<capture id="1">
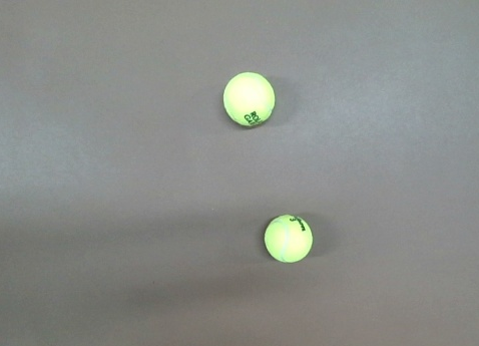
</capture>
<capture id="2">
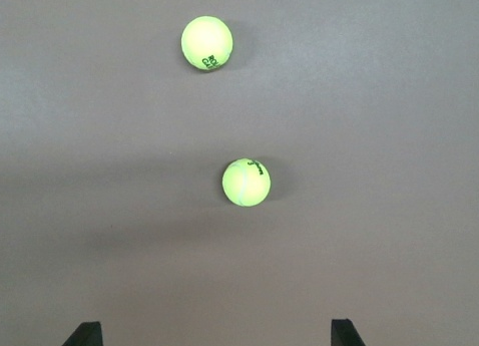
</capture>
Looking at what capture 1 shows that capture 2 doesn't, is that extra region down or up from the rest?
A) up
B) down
A
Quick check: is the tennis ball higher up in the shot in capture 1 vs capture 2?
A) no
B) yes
A
